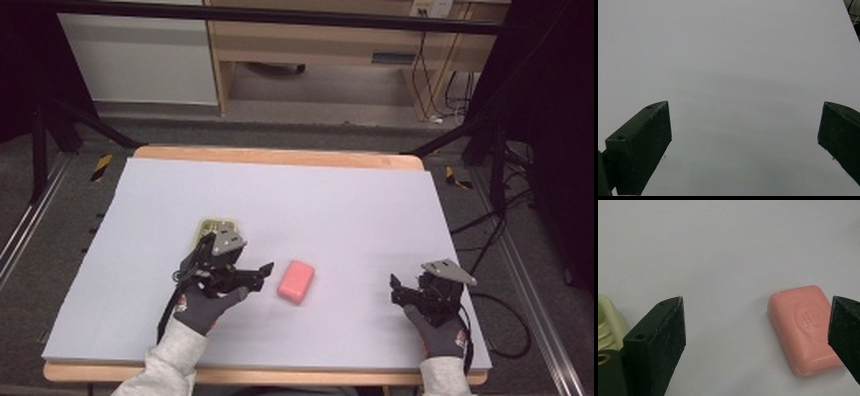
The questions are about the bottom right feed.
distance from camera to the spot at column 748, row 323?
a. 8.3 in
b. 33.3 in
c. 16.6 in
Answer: a
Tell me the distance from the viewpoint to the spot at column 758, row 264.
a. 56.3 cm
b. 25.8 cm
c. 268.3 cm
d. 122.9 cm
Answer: b
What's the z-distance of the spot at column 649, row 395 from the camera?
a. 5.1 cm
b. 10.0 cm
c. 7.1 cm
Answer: c
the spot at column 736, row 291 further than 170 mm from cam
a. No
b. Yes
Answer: b
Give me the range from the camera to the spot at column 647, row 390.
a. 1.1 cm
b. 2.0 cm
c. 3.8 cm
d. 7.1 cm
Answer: d
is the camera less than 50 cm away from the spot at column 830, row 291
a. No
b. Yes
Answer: b
